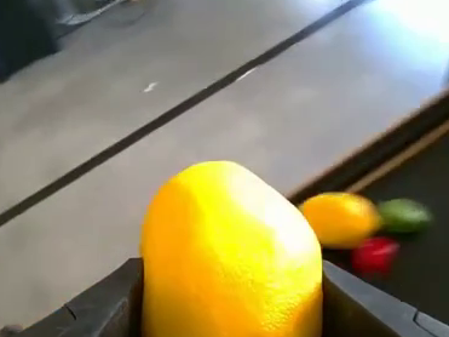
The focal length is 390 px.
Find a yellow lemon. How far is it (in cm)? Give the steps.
Pixel: (230, 283)
Opposite edges: (144, 291), (321, 307)
Apparent size = √((321 - 144)² + (307 - 291)²) = 178 px
Physical size ≈ 4.2 cm
Depth = focal length · physical size / apparent size = 390 · 4.2 / 178 = 9.2 cm
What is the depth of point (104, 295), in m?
0.084
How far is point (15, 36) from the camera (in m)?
2.484
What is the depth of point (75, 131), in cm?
201.3
